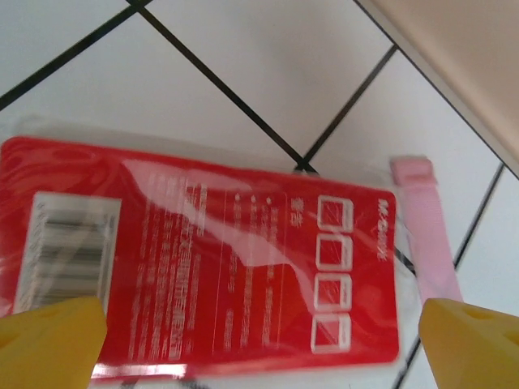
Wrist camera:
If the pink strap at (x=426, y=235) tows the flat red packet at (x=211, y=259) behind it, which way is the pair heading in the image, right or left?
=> Right.
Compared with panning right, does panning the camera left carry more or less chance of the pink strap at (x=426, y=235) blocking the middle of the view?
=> Less.
